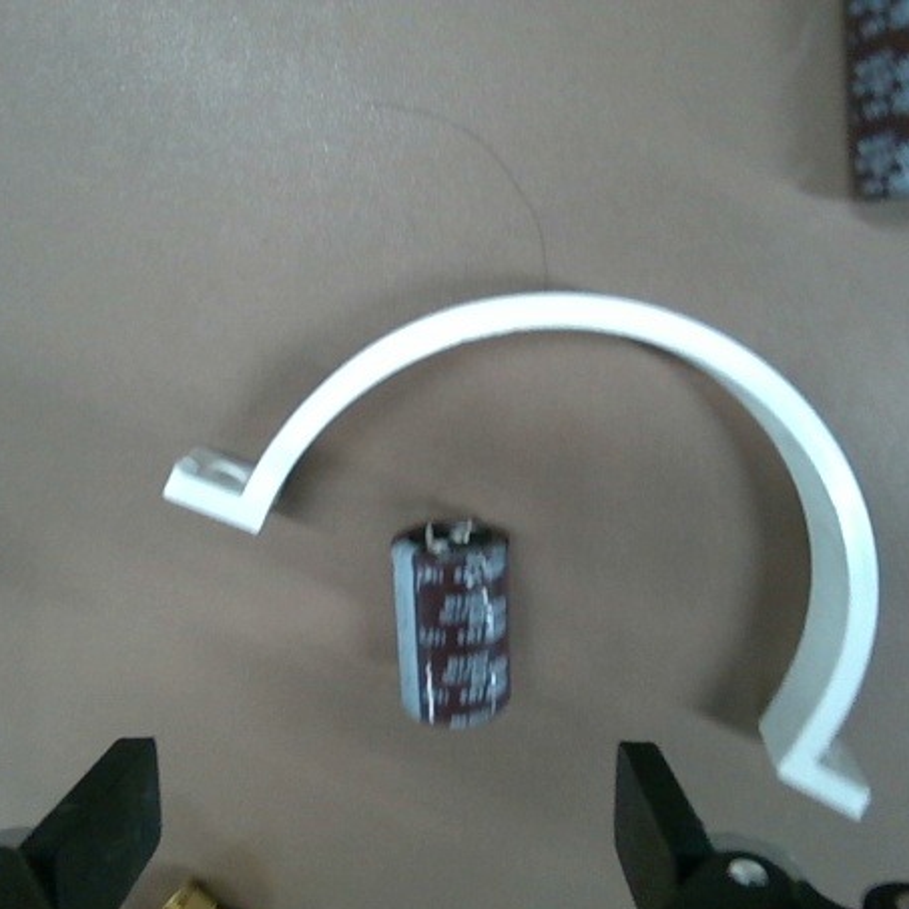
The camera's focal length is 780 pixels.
**Suppose the robot is aiming for the dark cylindrical electrolytic capacitor at pixel x=450, y=562 but is positioned above the white curved plastic hook at pixel x=231, y=490 by mistake. To fix this, should it move left or right?**
Right.

**A mislabeled point sits on the dark cylindrical electrolytic capacitor at pixel x=450, y=562 although it was supposed to mark the white curved plastic hook at pixel x=231, y=490. Is the mistake an offset to the right or left?**
Right.

